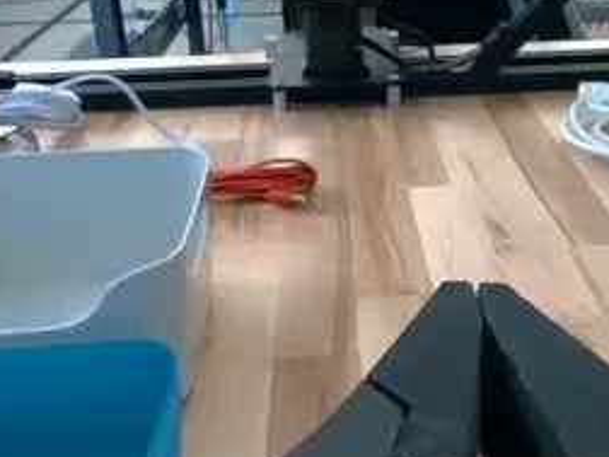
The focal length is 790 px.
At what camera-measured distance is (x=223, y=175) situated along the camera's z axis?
600mm

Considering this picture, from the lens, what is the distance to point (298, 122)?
73.6cm

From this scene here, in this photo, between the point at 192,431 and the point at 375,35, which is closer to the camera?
the point at 192,431

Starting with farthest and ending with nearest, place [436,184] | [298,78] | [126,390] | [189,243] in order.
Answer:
[298,78]
[436,184]
[189,243]
[126,390]

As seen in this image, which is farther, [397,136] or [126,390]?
[397,136]

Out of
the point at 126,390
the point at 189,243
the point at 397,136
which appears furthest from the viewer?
the point at 397,136

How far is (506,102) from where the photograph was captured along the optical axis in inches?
29.59

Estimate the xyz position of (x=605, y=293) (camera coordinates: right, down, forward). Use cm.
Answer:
(17.7, 3.9, 44.5)

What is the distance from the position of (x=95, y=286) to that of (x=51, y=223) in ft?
0.151

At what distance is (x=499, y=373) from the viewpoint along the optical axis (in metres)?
0.084

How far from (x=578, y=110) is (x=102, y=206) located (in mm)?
431

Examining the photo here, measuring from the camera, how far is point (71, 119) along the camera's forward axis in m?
0.752

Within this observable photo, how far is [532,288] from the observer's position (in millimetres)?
454

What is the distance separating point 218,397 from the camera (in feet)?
1.289

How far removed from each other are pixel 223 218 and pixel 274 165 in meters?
0.070

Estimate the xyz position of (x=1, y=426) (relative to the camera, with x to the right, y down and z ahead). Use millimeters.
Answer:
(-120, 79, 333)

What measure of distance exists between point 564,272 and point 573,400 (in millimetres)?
420

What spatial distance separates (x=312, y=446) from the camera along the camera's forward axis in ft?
0.213

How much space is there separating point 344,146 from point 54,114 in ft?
0.880

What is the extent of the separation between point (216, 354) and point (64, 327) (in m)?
0.109

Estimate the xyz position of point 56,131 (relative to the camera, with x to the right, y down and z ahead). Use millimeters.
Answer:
(-224, -89, 747)

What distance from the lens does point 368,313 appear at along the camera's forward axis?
17.65 inches

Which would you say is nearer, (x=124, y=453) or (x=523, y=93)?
(x=124, y=453)
